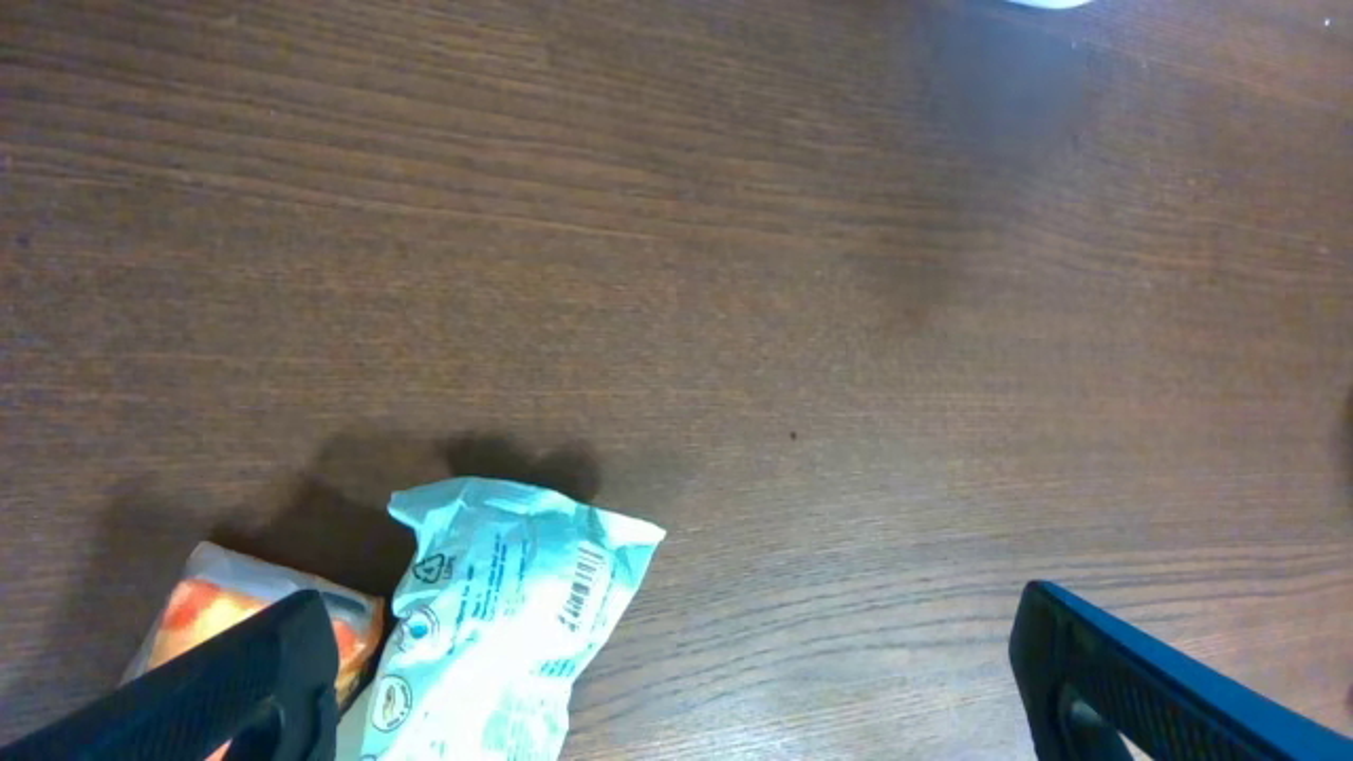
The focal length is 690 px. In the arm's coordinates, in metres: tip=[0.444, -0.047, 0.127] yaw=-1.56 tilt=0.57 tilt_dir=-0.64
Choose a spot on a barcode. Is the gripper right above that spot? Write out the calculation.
Barcode: pixel (588, 557)
Going straight down, the gripper lands at: (533, 489)
Gap right in the picture ≈ 0.014 m
Gap up in the picture ≈ -0.018 m
Picture right, in the arm's axes = (cos(yaw), sin(yaw)) = (cos(-1.56), sin(-1.56)) = (0.011, -1.000)
Picture up, in the arm's axes = (-sin(yaw), cos(yaw)) = (1.000, 0.011)
Move = gap right * picture right + gap up * picture up = 0.014 * (0.011, -1.000) + (-0.018) * (1.000, 0.011) = (-0.018, -0.014) m
New position = tip + move = (0.444, -0.047) + (-0.018, -0.014) = (0.426, -0.061) m
Distance to move = sqrt((-0.018)^2 + (-0.014)^2) = 0.023 m
Lined up (within 0.02 m)? 0.023 >= 0.02, so no
